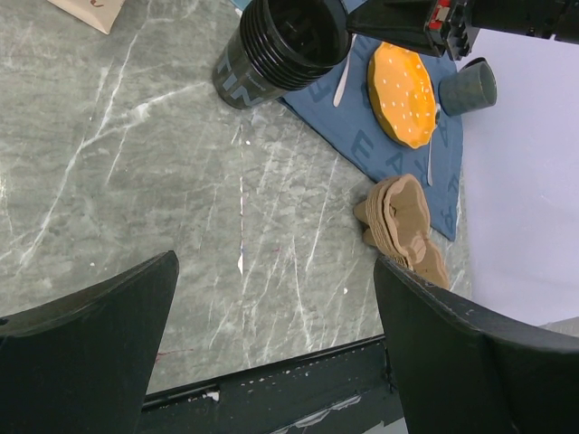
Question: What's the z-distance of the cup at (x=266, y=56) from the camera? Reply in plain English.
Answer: The range from the camera to the cup at (x=266, y=56) is 0.303m.

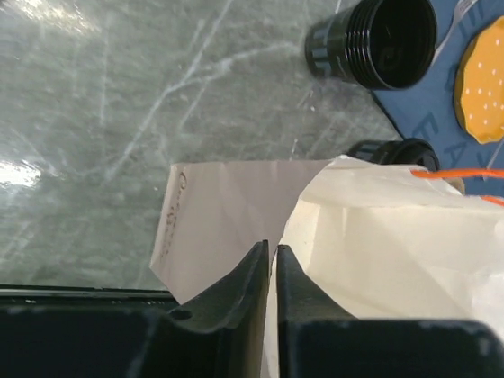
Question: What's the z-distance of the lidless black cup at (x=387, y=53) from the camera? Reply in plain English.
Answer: The range from the camera to the lidless black cup at (x=387, y=53) is 0.378m.

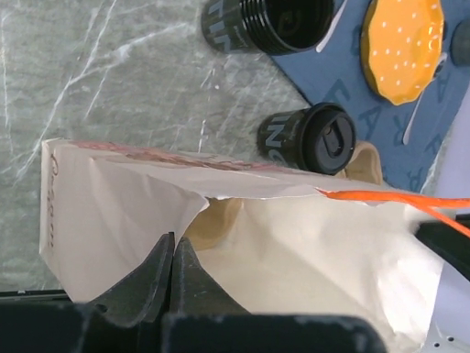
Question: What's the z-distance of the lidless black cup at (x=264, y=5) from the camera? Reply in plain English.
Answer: The range from the camera to the lidless black cup at (x=264, y=5) is 0.301m.

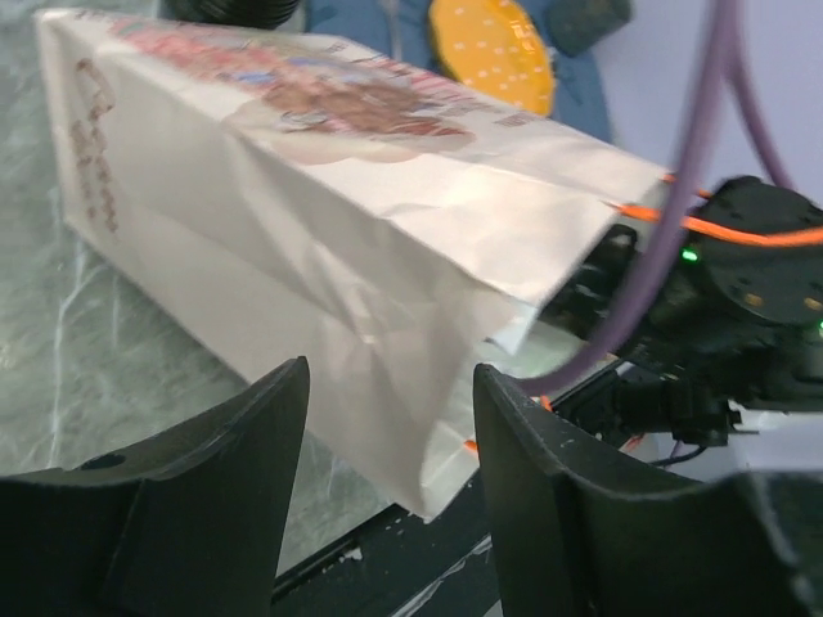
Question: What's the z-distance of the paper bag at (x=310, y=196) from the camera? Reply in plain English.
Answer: The range from the camera to the paper bag at (x=310, y=196) is 0.175m.

